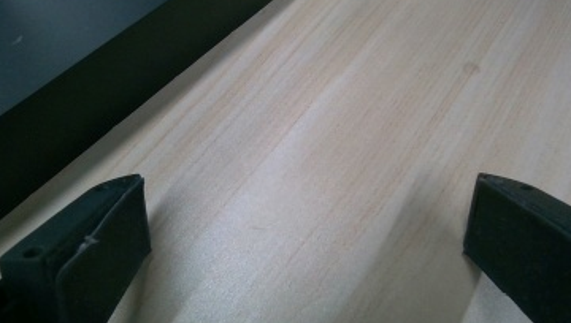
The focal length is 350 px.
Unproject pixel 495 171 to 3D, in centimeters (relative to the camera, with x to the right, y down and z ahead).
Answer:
(6.7, 0.3, 11.2)

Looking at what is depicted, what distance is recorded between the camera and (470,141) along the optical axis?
117mm

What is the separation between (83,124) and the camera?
0.103 metres

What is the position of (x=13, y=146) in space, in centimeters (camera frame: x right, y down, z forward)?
(-7.3, -0.4, 9.0)

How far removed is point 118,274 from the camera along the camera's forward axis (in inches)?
2.77

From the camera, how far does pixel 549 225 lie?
6.5 centimetres

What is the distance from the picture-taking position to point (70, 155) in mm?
106

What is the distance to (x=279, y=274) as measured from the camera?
0.310 ft

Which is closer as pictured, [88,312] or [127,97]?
[88,312]

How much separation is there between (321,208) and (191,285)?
0.141 feet

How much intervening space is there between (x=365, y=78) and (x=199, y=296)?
93 mm

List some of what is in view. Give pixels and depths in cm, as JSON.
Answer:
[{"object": "tray wall", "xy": [56, 95], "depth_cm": 9.2}]

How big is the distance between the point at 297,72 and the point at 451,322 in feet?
0.304

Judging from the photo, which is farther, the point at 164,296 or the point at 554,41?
the point at 554,41

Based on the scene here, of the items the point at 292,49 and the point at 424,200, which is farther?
the point at 292,49

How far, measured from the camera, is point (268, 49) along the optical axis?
0.435 ft

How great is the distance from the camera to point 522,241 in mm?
71

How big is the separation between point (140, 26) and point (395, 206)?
0.308 feet
